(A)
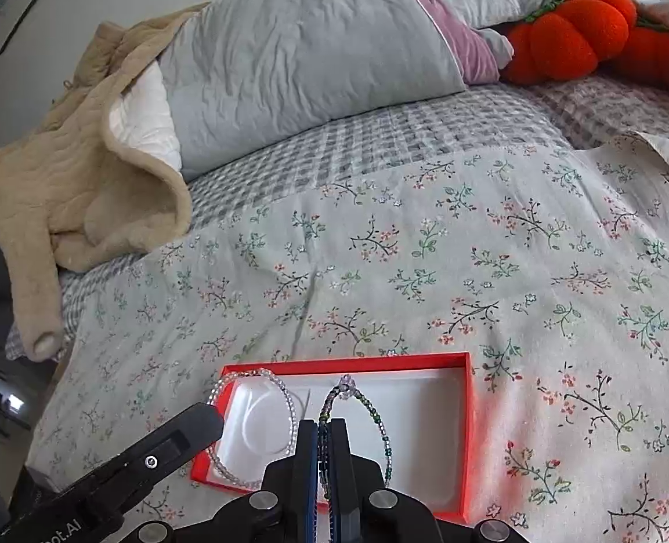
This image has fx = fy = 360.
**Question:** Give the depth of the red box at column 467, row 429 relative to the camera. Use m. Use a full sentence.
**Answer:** In this image, the depth of the red box at column 467, row 429 is roughly 0.158 m.

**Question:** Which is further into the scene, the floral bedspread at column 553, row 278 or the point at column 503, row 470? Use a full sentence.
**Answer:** Of the floral bedspread at column 553, row 278 and the point at column 503, row 470, the more distant from the viewpoint is the floral bedspread at column 553, row 278.

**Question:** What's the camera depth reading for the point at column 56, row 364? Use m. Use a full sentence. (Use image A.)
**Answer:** The point at column 56, row 364 has a depth from the camera of 0.683 m.

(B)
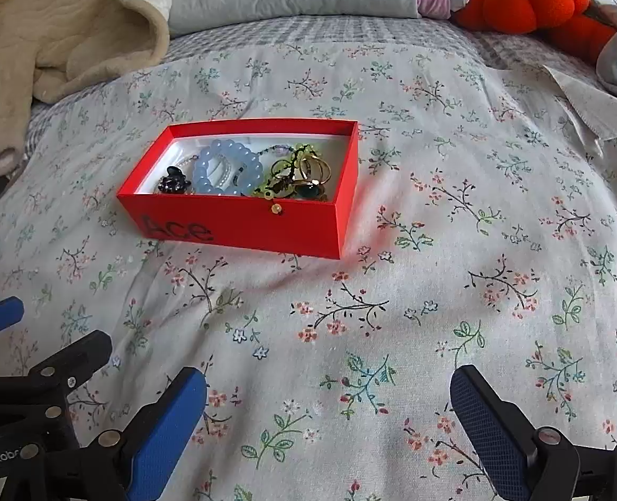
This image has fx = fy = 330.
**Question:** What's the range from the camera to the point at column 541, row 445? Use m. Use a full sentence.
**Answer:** Looking through the camera, the point at column 541, row 445 is about 0.053 m away.

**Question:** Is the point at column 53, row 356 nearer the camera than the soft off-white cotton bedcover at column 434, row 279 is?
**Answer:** yes

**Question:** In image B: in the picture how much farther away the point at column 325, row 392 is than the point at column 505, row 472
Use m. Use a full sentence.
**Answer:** Measured from the camera, the point at column 325, row 392 sits behind the point at column 505, row 472 by 0.118 m.

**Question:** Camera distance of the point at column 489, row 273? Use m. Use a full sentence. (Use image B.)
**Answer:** In camera coordinates, the point at column 489, row 273 has a depth of 0.202 m.

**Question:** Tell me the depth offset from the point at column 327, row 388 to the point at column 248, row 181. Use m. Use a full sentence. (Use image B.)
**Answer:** The point at column 248, row 181 sits deeper in the scene than the point at column 327, row 388, by 0.052 m.

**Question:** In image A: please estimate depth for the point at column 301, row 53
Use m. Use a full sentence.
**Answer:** The estimated depth of the point at column 301, row 53 from the camera is 0.555 m.

